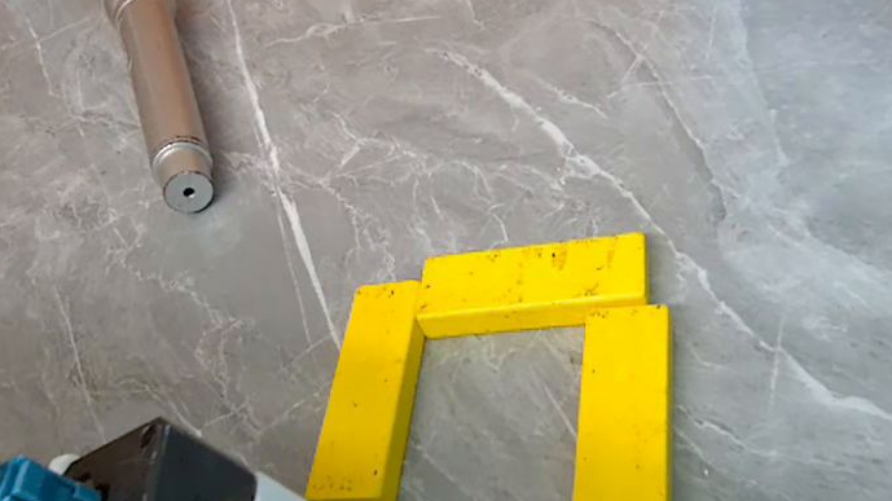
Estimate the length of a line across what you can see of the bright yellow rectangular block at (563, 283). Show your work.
Actual span ≈ 8.8 cm
Opposite edges: (421, 300), (646, 274)
Span in the image = sqrt((646 - 421)^2 + (300 - 274)^2) = 226 px
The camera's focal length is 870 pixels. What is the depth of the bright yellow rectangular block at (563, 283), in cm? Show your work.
Distance from the camera = focal length * actual span / span in the image = 870 * 8.8 / 226 = 33.9 cm
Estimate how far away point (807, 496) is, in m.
0.268
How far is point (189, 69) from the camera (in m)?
0.550
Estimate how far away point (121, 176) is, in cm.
49.9
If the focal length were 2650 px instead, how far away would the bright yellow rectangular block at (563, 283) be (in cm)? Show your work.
Distance from the camera = focal length * actual span / span in the image = 2650 * 8.8 / 226 = 103.2 cm
